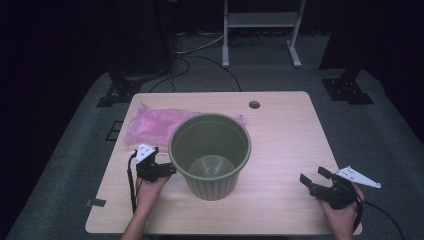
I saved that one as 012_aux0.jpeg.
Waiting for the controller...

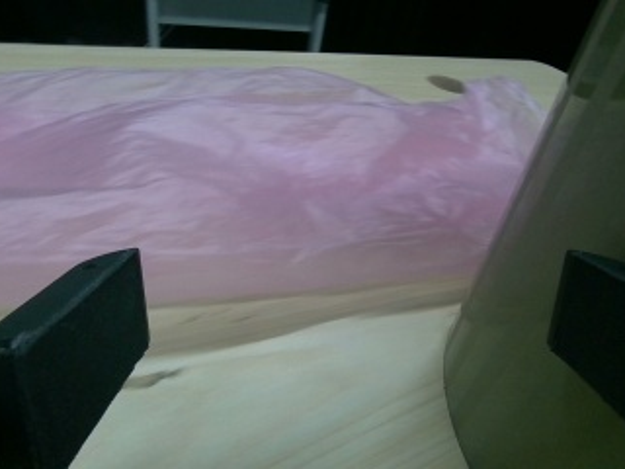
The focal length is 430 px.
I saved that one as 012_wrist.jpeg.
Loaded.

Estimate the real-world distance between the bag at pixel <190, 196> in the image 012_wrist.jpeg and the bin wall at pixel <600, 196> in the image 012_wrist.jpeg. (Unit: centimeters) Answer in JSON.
{"estimate_cm": 14.0}
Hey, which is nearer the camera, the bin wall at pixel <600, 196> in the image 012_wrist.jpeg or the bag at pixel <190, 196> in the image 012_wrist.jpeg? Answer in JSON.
{"estimate": "bin wall"}
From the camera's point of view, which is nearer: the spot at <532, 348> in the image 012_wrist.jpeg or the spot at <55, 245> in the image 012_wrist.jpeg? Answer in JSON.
{"estimate": "spot at <532, 348> in the image 012_wrist.jpeg"}
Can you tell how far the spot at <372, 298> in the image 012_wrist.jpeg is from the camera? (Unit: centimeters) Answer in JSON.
{"estimate_cm": 20.3}
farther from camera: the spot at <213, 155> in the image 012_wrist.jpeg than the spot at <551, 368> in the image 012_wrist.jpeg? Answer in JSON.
{"estimate": true}
